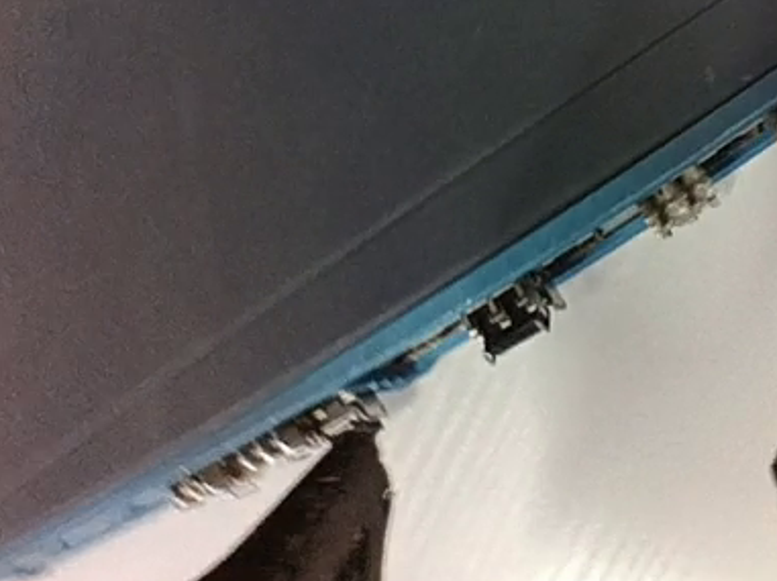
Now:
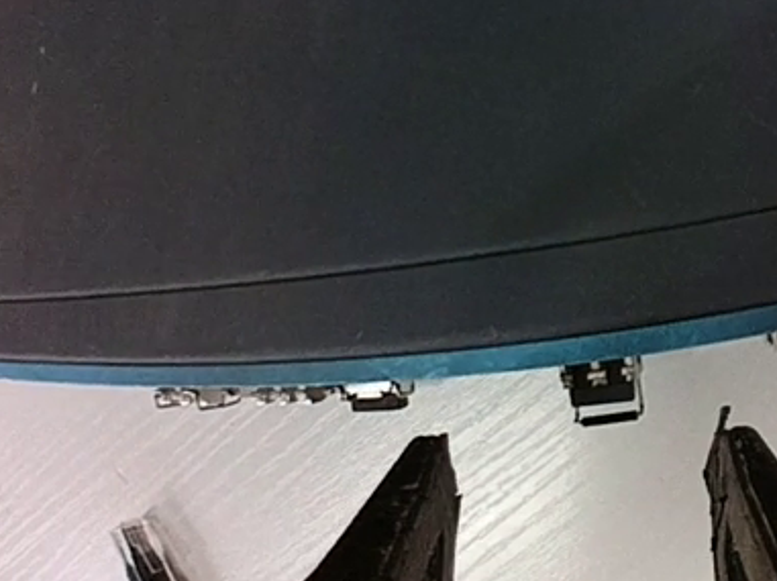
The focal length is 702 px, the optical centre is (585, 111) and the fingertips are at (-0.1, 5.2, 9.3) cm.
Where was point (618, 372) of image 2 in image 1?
[518, 307]
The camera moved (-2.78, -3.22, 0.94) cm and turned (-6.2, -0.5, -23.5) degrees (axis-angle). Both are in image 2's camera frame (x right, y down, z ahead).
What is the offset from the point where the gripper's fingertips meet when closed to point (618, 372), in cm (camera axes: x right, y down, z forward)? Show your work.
Same point in image 1: (518, 307)
Lens distortion: small
Corrected for the turn = (518, 307) rotated by (6.2, 0.5, 23.5) degrees = (470, 189)
Parallax in y = 189 - 372 = -183 px
Pixels from centre = 189 - 111 = 78 px
Depth = (focal length · move down - pixels from centre · move ahead) / parallax = (702 · (-3.22) - 78 · 0.94) / (-183) = (-2260.44 - 73.32) / (-183) = -2333.76 / (-183) = 12.8 cm
Right of the camera ≈ 0.6 cm
Down from the camera ≈ 4.9 cm
Offset = (right, down, depth) - fingertips = (0.6, 4.9, 12.8) - (-0.1, 5.2, 9.3) = (0.7, -0.3, 3.5) cm
Would the fingertips close on that exact spot? no
